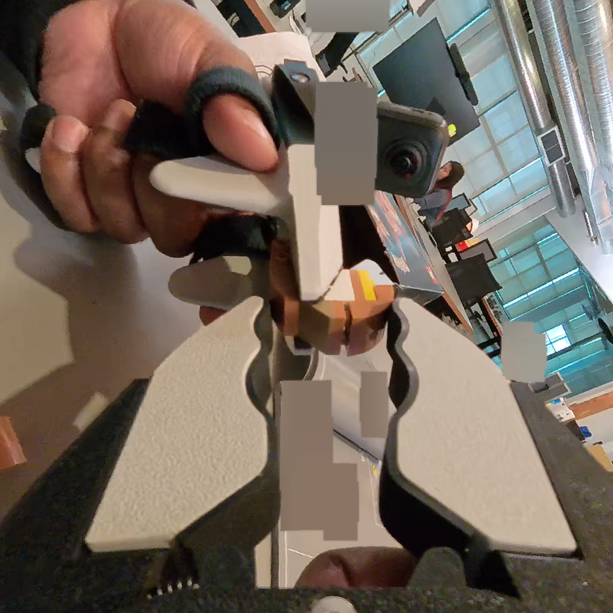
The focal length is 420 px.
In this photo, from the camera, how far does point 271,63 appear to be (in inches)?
16.25

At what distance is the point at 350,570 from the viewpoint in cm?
9.9

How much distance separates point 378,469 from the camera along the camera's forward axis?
1.073 feet

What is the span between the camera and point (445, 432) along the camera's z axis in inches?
3.06

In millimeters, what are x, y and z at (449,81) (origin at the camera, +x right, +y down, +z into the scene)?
(1651, -2500, 4832)

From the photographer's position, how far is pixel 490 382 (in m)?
0.09

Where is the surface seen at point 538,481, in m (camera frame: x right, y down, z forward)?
(0.040, 0.030, 0.067)

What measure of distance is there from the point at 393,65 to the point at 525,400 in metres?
5.57

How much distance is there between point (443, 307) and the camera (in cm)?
289.8

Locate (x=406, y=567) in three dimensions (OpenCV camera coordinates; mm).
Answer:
(24, 62, 94)

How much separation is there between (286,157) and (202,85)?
0.121 ft

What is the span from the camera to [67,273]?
195mm

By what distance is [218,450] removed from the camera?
7.6 cm

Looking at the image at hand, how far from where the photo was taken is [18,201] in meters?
0.20
